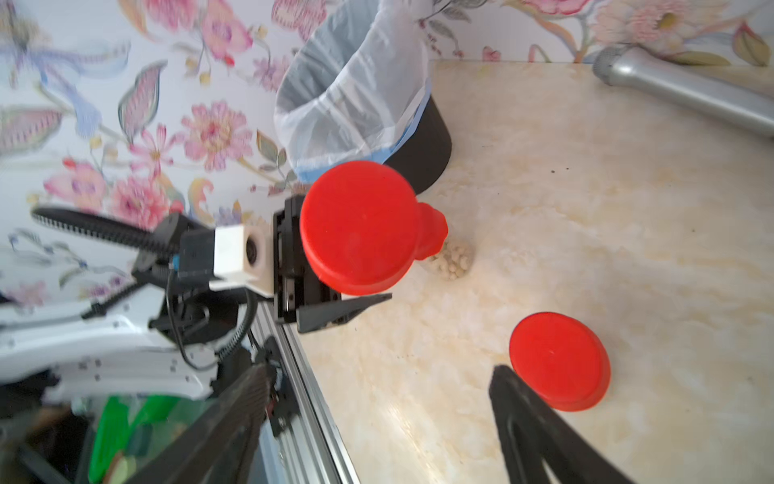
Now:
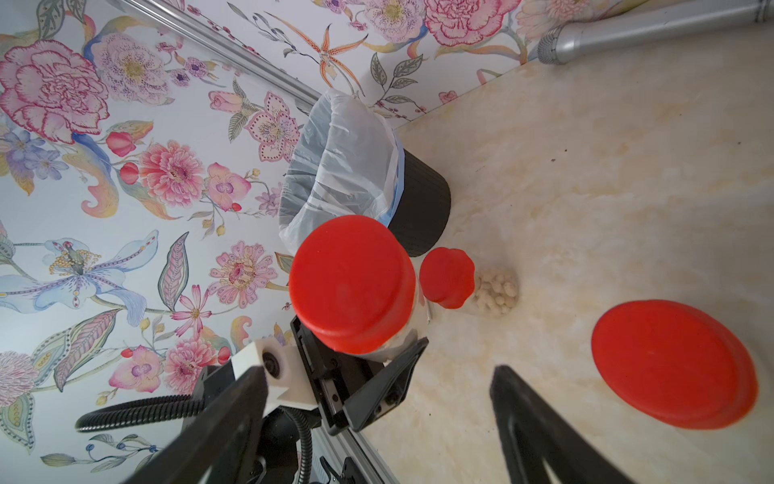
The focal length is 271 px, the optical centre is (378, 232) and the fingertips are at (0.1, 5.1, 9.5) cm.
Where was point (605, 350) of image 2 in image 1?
[521, 339]
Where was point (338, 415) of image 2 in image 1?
[290, 313]
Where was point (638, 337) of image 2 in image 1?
[548, 339]
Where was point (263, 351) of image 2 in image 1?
[248, 237]
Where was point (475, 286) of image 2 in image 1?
[440, 249]
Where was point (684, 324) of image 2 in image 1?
[584, 342]
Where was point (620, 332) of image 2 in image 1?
[538, 331]
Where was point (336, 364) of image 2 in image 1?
[303, 272]
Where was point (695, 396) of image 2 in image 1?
[564, 388]
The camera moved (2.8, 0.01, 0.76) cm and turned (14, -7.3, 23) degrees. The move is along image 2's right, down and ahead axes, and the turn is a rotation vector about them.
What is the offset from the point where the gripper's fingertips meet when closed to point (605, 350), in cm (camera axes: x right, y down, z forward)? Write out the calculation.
Same point in image 1: (521, 339)
Lens distortion: small, but non-square pixels can throw off triangulation
Depth ~ 18.6 cm
Right of the camera ~ 15.7 cm
Down from the camera ~ 7.6 cm
From the fingertips = (right, down, depth) - fingertips = (15.7, 7.6, 18.6) - (0.1, 5.1, 9.5) = (15.6, 2.5, 9.1) cm
Is that point where the fingertips would close? no
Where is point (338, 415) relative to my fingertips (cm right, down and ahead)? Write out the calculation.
Same point in image 1: (290, 313)
Lens distortion: small
Without the rotation = (290, 313) rotated by (-14, 7.3, -23) degrees = (373, 413)
Disparity in x = 373 - 338 = 35 px
Pixels from centre = 373 - 378 = -5 px
Depth = (focal length * move right - pixels from centre * move ahead) / disparity = (271 * 2.8 - (-5) * 0.76) / 35 = (758.8 - (-3.8)) / 35 = 762.6 / 35 = 21.8 cm
Right of the camera ~ -3.2 cm
Down from the camera ~ 13.8 cm
From the fingertips = (right, down, depth) - fingertips = (-3.2, 13.8, 21.8) - (0.1, 5.1, 9.5) = (-3.3, 8.7, 12.3) cm
Is that point where the fingertips would close? no
